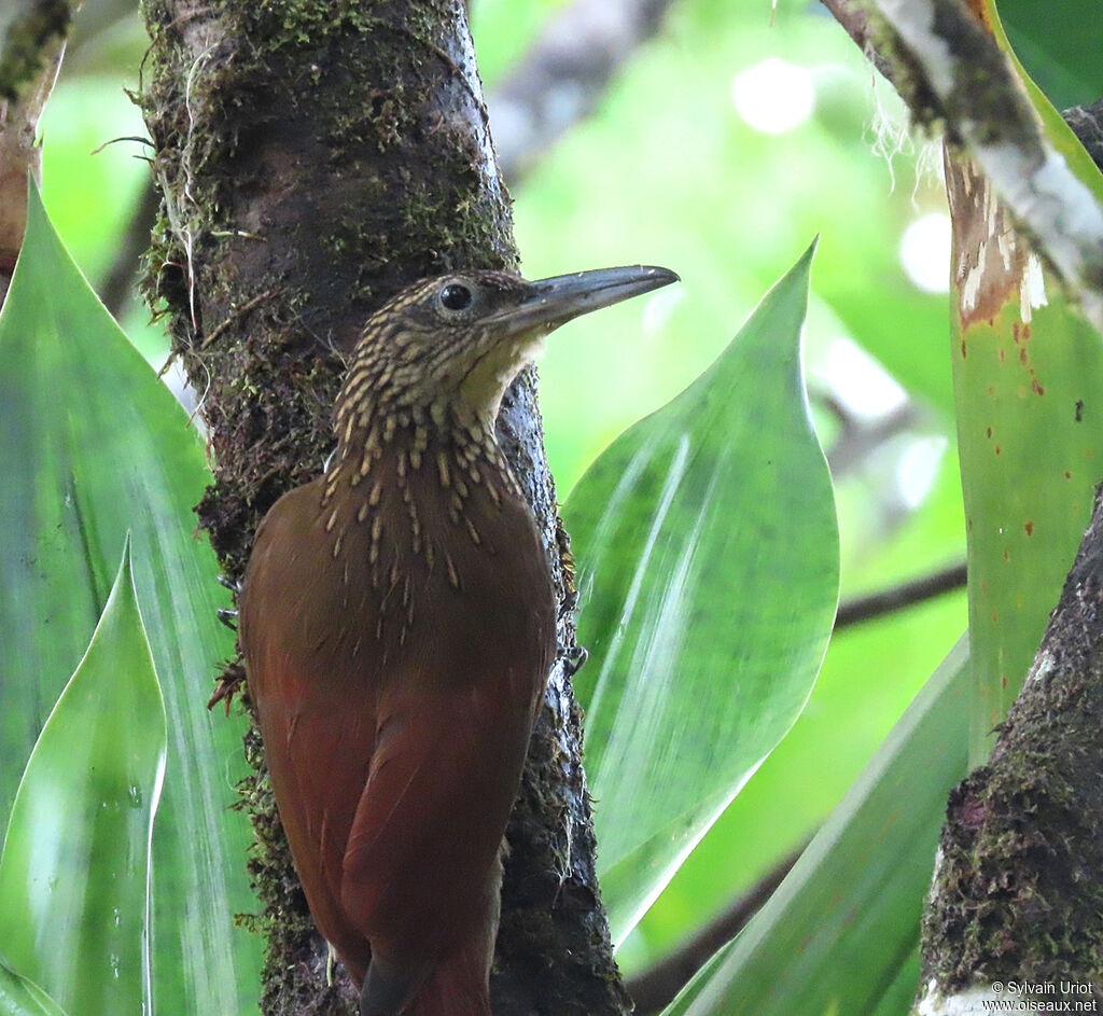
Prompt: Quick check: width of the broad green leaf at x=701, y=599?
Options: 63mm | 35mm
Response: 63mm

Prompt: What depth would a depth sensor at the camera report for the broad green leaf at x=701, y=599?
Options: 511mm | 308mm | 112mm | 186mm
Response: 511mm

